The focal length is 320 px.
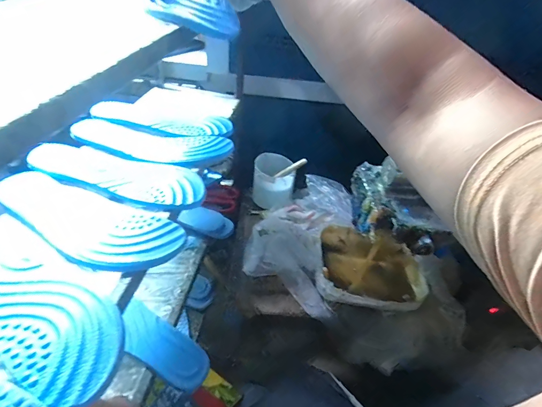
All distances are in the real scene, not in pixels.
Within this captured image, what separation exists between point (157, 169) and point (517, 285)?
1.410 ft

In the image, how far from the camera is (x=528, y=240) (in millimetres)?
184

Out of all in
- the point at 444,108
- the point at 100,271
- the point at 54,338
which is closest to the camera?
the point at 444,108

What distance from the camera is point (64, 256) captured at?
0.330m

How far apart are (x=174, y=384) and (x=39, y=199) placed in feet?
0.999

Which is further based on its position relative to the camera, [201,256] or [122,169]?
[201,256]

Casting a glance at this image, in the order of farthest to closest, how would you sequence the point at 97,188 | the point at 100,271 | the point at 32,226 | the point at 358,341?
the point at 358,341 → the point at 97,188 → the point at 32,226 → the point at 100,271

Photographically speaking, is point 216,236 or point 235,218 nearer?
point 216,236

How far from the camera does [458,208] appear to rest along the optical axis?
0.221 metres

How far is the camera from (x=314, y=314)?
20.61 inches

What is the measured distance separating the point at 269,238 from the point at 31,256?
0.364 meters

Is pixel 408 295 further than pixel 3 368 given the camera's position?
Yes

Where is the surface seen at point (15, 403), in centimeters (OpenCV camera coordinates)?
(-18.6, 14.5, 22.1)

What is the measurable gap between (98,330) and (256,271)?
31.8cm

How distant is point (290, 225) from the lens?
23.51 inches

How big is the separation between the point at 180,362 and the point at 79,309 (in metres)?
0.220

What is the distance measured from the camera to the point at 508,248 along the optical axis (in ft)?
0.637

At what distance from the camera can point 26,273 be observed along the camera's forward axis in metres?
0.310

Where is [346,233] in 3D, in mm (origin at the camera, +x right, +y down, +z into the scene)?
(141, 57, 595)

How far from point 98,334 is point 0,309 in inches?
4.12

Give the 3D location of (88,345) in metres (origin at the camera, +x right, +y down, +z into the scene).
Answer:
(-0.155, 0.120, 0.260)

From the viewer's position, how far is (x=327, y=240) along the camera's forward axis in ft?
2.008

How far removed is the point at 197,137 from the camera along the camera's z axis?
21.40 inches
